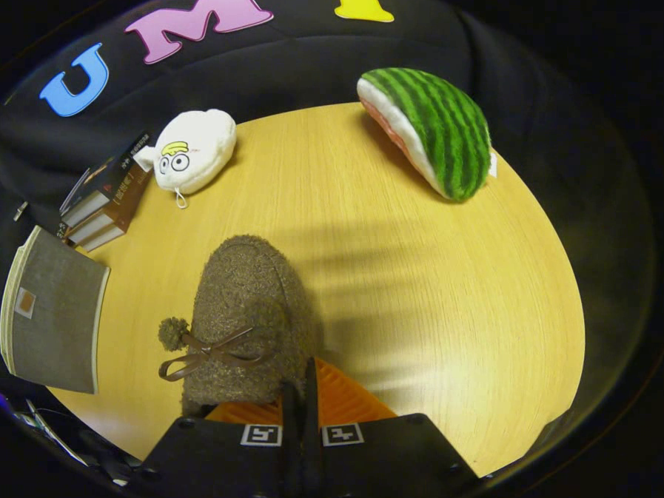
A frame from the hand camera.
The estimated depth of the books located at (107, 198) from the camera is 26.4 centimeters.
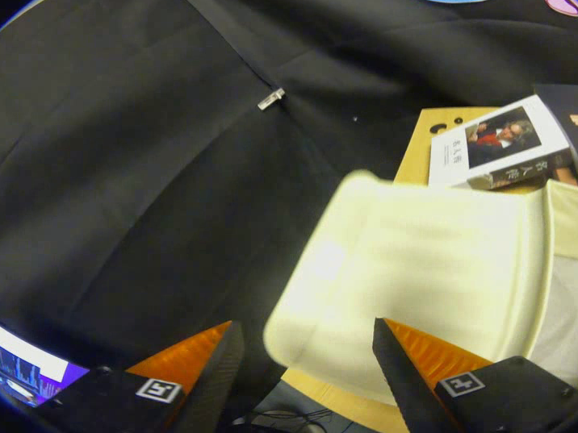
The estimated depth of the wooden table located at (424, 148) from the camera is 57.0 centimeters.
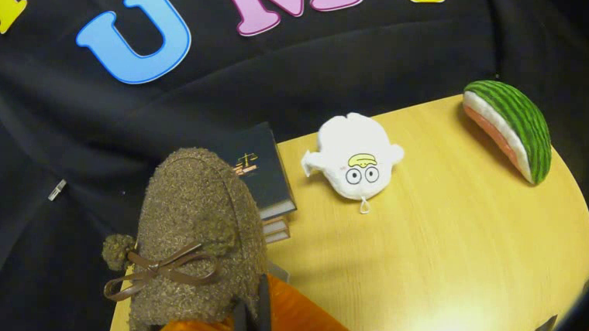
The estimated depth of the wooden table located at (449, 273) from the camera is 31.1 centimeters.
